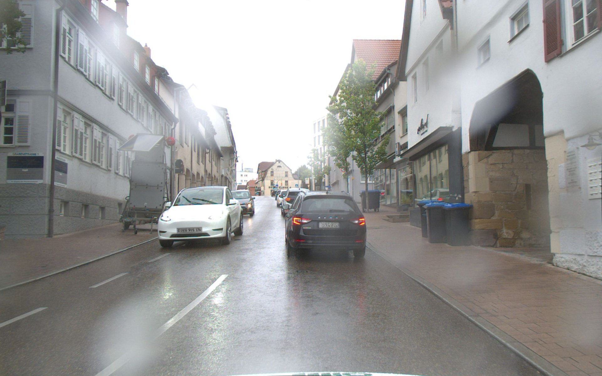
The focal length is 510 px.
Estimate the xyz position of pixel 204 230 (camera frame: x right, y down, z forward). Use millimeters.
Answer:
(-2765, 1199, 13873)

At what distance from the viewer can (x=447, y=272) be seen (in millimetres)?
9208

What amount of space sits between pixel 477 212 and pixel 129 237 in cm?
1078

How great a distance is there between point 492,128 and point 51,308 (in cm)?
1385

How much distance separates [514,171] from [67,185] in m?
14.0

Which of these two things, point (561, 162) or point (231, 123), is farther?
point (231, 123)

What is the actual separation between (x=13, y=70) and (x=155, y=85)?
1696 cm

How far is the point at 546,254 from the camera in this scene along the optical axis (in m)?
11.1

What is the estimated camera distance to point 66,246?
13.4 meters

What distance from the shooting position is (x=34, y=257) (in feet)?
37.9

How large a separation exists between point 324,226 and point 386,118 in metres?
24.5

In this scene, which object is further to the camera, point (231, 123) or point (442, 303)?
point (231, 123)

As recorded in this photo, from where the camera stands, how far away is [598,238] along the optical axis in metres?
8.22

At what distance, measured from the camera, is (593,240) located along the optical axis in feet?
27.4

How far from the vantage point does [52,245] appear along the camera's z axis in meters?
13.1

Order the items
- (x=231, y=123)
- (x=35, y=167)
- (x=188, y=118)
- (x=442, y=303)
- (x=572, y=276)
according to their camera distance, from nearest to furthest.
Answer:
1. (x=442, y=303)
2. (x=572, y=276)
3. (x=35, y=167)
4. (x=188, y=118)
5. (x=231, y=123)

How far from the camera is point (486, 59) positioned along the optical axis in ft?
42.3

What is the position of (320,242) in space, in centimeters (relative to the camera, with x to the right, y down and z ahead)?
(30, 112, 1038)

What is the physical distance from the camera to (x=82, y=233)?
55.6 ft

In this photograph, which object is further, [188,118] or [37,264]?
[188,118]

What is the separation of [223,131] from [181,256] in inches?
2495

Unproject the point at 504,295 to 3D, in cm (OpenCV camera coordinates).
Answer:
(276, 146, 704)

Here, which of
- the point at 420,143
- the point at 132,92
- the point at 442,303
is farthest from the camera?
the point at 132,92
